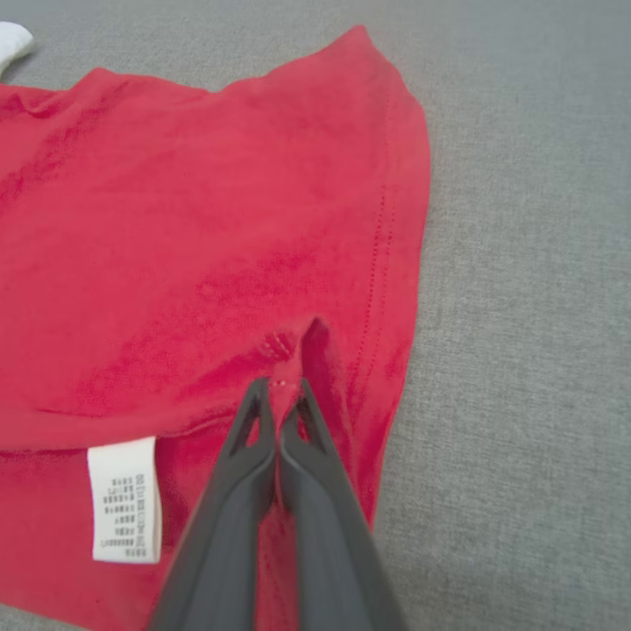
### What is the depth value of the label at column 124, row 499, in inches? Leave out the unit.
4.7

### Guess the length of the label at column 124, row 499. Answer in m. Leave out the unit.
0.032

